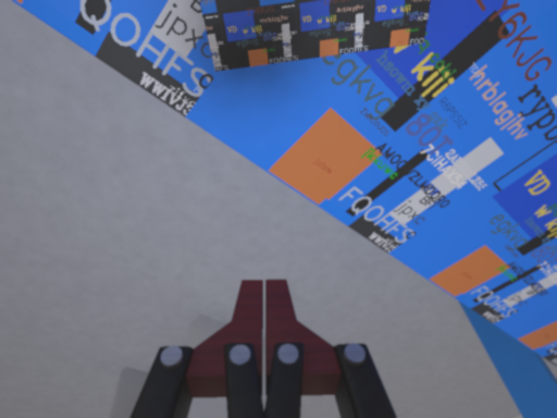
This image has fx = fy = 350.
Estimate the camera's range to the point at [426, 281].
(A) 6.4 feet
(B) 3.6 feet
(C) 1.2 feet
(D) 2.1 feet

A

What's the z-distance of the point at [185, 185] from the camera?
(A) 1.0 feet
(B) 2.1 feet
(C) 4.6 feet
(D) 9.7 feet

C

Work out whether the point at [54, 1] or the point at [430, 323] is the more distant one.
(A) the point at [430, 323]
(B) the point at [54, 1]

A

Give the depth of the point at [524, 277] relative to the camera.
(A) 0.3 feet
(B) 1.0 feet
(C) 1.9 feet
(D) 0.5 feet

C

